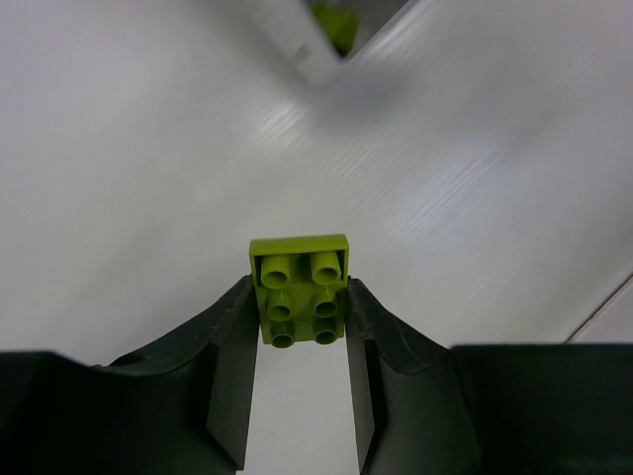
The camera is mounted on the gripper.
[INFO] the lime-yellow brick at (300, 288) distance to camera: 13cm.
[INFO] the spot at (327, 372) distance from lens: 32cm.
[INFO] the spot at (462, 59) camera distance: 29cm.
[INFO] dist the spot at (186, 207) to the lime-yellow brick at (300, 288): 17cm.
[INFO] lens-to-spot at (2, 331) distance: 26cm.
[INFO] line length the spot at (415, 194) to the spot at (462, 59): 11cm.
